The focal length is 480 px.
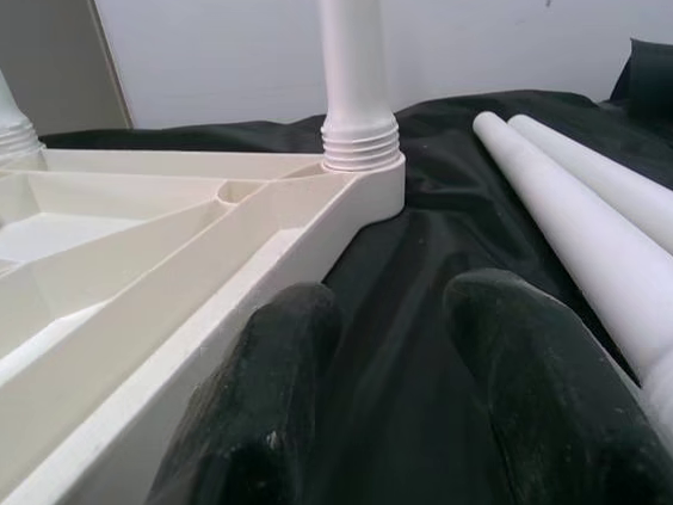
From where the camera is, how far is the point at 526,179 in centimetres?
26.1

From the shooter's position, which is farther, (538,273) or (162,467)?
(538,273)

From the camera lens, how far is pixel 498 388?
0.074 metres

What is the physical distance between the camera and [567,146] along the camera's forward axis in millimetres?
307

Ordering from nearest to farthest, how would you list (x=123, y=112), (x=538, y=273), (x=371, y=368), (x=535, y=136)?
(x=371, y=368) → (x=538, y=273) → (x=535, y=136) → (x=123, y=112)

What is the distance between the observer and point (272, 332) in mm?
74

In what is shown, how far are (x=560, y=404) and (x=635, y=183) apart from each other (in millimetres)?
201

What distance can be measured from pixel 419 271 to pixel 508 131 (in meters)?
0.184

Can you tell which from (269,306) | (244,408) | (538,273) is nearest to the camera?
(244,408)

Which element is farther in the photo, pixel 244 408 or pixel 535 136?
pixel 535 136

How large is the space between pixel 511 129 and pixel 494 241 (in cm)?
15.8

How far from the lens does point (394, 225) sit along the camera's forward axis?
0.260 m

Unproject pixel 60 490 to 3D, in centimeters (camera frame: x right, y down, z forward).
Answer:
(-5.1, 4.4, 9.2)

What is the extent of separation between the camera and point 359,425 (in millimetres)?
130

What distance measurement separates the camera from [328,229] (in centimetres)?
23.2

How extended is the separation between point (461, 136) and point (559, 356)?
37.9 cm

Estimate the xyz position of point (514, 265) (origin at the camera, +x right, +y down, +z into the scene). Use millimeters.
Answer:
(84, 6, 224)

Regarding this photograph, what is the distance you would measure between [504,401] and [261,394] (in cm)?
3.6

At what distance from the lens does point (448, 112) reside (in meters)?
0.482

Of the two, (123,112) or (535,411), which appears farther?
(123,112)

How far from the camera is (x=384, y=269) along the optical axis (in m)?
0.221

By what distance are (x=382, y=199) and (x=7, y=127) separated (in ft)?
0.871

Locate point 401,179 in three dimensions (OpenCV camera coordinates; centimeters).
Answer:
(3.6, -4.0, 26.6)
